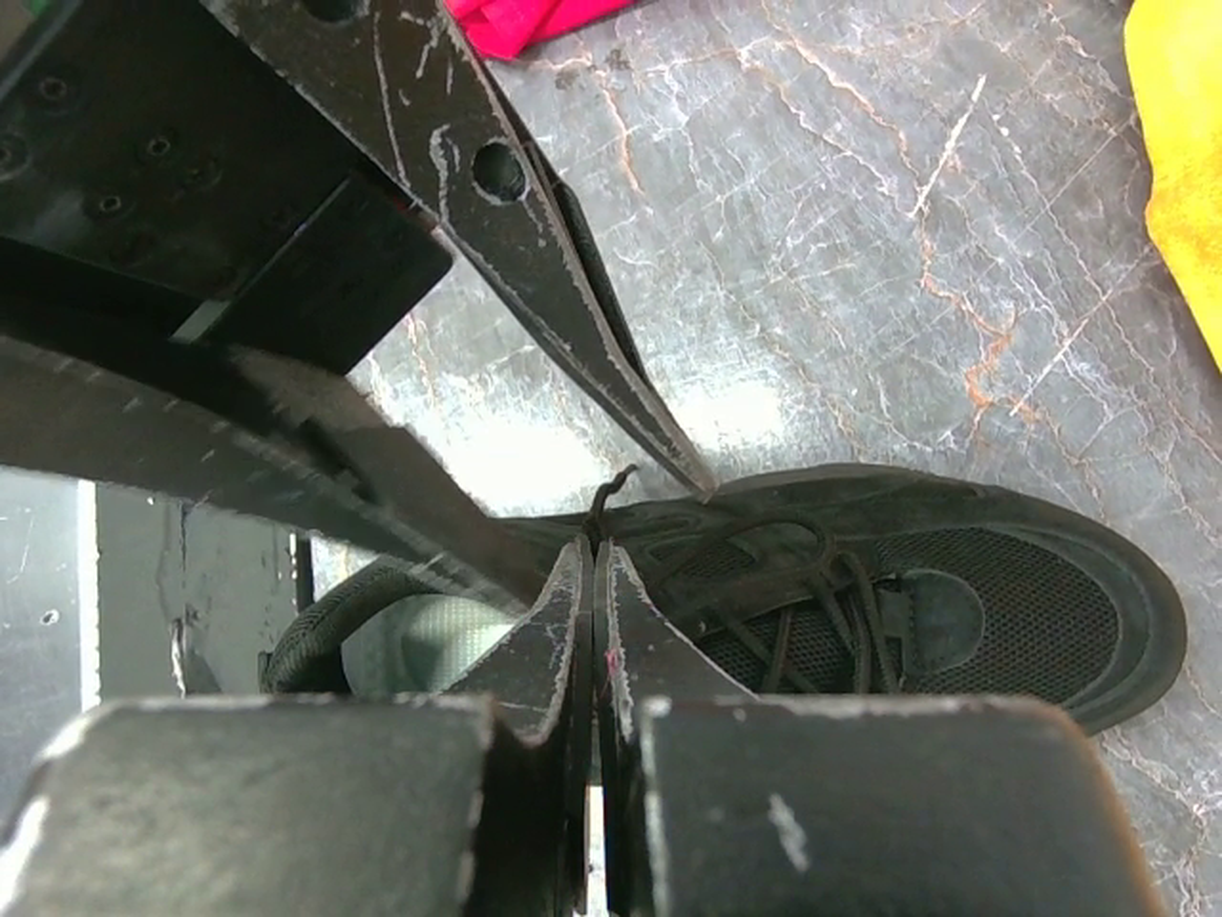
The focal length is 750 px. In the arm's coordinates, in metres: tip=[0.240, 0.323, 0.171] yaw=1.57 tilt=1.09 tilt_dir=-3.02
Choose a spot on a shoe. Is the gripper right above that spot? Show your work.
Shoe: pixel (837, 577)
Going straight down, the gripper lands at: (696, 593)
Offset right in the image: about 0.050 m
Offset up in the image: about 0.000 m
Image right, in the arm's axes = (cos(yaw), sin(yaw)) = (cos(1.57), sin(1.57)) = (0.001, 1.000)
Image up, in the arm's axes = (-sin(yaw), cos(yaw)) = (-1.000, 0.001)
Move = offset right * image right + offset up * image up = 0.050 * (0.001, 1.000) + 0.000 * (-1.000, 0.001) = (0.000, 0.050) m
Target = tip + move = (0.240, 0.323) + (0.000, 0.050) = (0.240, 0.373) m
Distance to move = sqrt(0.000^2 + 0.050^2) = 0.050 m
Lined up (within 0.02 m)? 0.050 >= 0.02, so no
